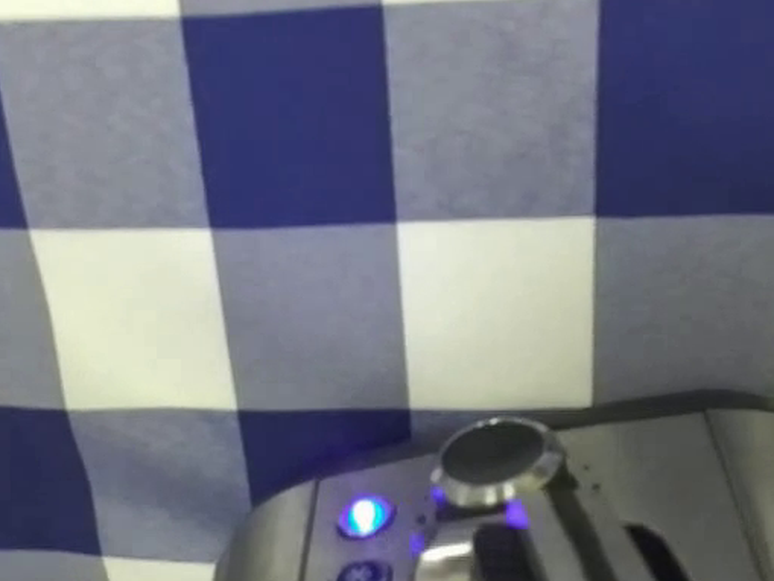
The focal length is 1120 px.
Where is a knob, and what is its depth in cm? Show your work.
Position in the image: (504, 457)
Edge pixels: (436, 488), (553, 433)
Size in the image = √((553 - 436)² + (488 - 433)²) = 129 px
Real size ≈ 2.4 cm
Distance from the camera = focal length · real size / size in the image = 1120 · 2.4 / 129 = 20.8 cm
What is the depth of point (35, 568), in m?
0.289
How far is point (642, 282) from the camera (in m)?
0.231
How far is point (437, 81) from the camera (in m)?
0.219
